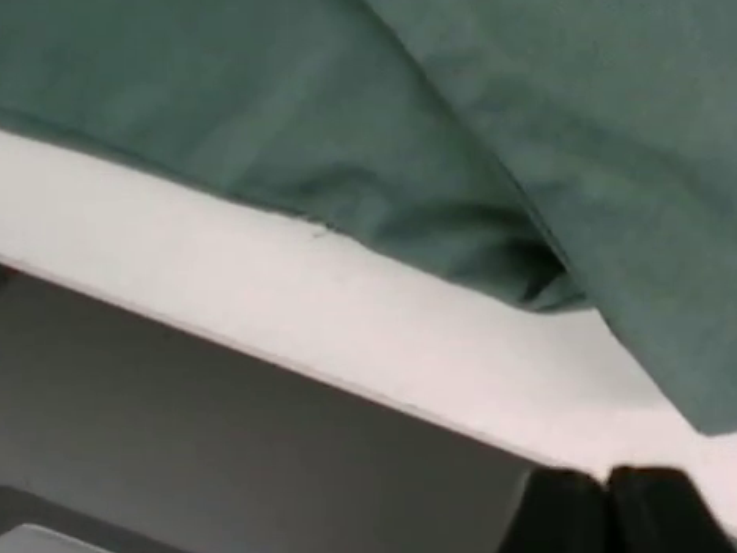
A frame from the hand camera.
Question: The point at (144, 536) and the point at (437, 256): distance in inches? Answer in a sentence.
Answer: As the crow flies, the point at (144, 536) to the point at (437, 256) is 11.9 inches.

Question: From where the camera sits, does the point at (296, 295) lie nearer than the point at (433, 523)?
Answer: Yes.

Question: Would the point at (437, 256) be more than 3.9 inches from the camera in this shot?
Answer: Yes.

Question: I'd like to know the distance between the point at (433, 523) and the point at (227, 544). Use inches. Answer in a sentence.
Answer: The point at (433, 523) and the point at (227, 544) are 3.0 inches apart.

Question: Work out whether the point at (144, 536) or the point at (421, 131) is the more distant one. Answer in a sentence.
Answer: Of the point at (144, 536) and the point at (421, 131), the more remote from the camera is the point at (144, 536).

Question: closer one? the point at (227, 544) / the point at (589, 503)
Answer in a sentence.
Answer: When the point at (227, 544) and the point at (589, 503) are compared by distance to the camera, the closer is the point at (589, 503).

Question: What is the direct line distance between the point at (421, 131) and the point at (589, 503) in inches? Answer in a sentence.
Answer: The distance from the point at (421, 131) to the point at (589, 503) is 5.4 inches.

